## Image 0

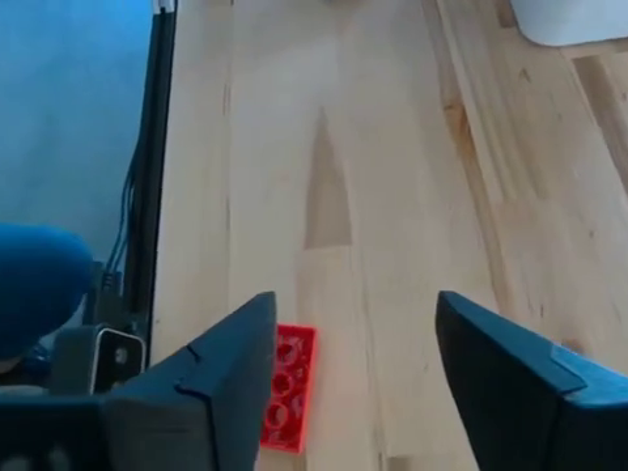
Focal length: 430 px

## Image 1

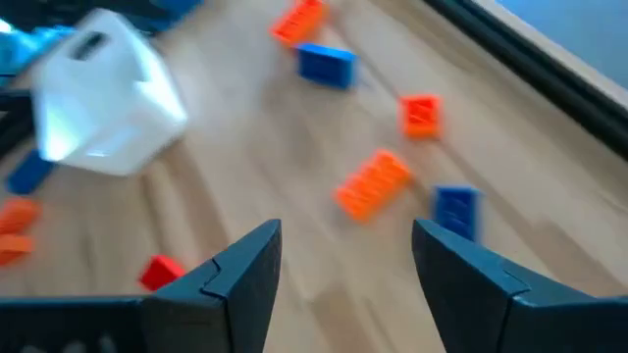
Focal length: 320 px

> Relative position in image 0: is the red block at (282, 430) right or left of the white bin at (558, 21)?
Left.
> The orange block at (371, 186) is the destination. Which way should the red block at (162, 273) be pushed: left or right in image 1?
Right.
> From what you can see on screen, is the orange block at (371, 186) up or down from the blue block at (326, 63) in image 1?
Down.
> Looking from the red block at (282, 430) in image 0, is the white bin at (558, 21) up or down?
Up.
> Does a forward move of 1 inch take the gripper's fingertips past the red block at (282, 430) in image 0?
No.
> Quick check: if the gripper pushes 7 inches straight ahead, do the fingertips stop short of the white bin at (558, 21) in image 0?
Yes.
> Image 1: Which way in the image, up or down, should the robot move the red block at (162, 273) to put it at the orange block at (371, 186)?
Up.
